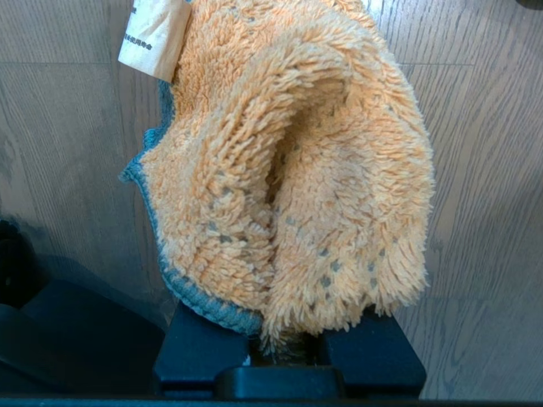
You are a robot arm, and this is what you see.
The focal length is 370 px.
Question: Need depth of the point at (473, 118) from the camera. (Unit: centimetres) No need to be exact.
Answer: 42

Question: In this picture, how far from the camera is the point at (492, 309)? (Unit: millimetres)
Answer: 545

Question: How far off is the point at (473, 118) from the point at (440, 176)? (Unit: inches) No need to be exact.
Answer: 3

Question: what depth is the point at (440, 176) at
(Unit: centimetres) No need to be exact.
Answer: 45

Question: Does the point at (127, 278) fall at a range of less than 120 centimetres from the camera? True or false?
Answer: True

